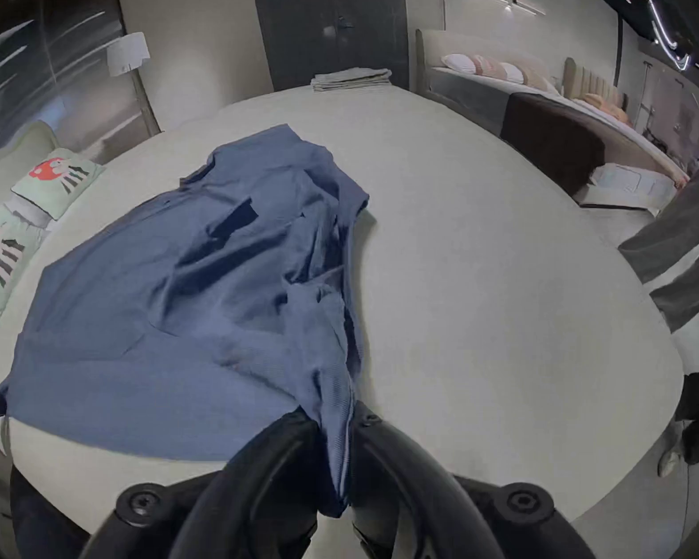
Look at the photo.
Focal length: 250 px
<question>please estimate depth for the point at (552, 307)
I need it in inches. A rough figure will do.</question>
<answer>I'd say 7 in.</answer>
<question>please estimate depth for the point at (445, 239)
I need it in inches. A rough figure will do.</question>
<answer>I'd say 9 in.</answer>
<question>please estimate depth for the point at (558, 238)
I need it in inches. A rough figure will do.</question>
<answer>I'd say 9 in.</answer>
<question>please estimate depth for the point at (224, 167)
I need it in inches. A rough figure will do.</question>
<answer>I'd say 13 in.</answer>
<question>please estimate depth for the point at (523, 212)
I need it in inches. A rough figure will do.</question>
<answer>I'd say 10 in.</answer>
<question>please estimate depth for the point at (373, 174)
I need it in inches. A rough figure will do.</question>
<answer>I'd say 12 in.</answer>
